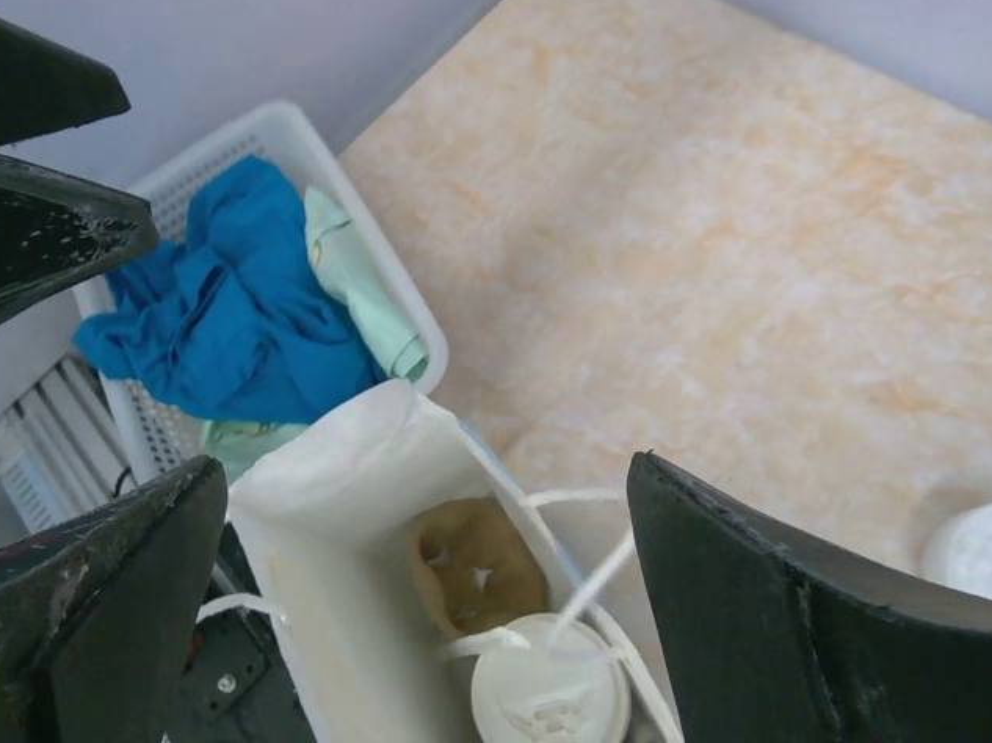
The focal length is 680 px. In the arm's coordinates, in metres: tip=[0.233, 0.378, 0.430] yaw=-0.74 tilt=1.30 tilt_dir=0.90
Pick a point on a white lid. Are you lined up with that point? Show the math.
White lid: at (543, 696)
Going straight down, the gripper lands at: (559, 616)
Error right in the image ≈ -0.003 m
Error up in the image ≈ -0.053 m
Image right, in the arm's axes = (cos(yaw), sin(yaw)) = (cos(-0.74), sin(-0.74)) = (0.738, -0.674)
Image up, in the arm's axes = (-sin(yaw), cos(yaw)) = (0.674, 0.738)
Move = error right * image right + error up * image up = -0.003 * (0.738, -0.674) + (-0.053) * (0.674, 0.738) = (-0.038, -0.037) m
Target = tip + move = (0.233, 0.378) + (-0.038, -0.037) = (0.195, 0.341) m
Distance to move = sqrt((-0.038)^2 + (-0.037)^2) = 0.053 m
Lined up (within 0.02 m)? 0.053 >= 0.02, so no
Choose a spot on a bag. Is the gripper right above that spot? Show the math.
Bag: at (329, 499)
Going straight down, the gripper lands at: (559, 616)
Error right in the image ≈ -0.106 m
Error up in the image ≈ 0.046 m
Image right, in the arm's axes = (cos(yaw), sin(yaw)) = (cos(-0.74), sin(-0.74)) = (0.738, -0.674)
Image up, in the arm's axes = (-sin(yaw), cos(yaw)) = (0.674, 0.738)
Move = error right * image right + error up * image up = -0.106 * (0.738, -0.674) + 0.046 * (0.674, 0.738) = (-0.047, 0.105) m
Target = tip + move = (0.233, 0.378) + (-0.047, 0.105) = (0.186, 0.483) m
Distance to move = sqrt((-0.047)^2 + 0.105^2) = 0.115 m
Lined up (within 0.02 m)? 0.115 >= 0.02, so no
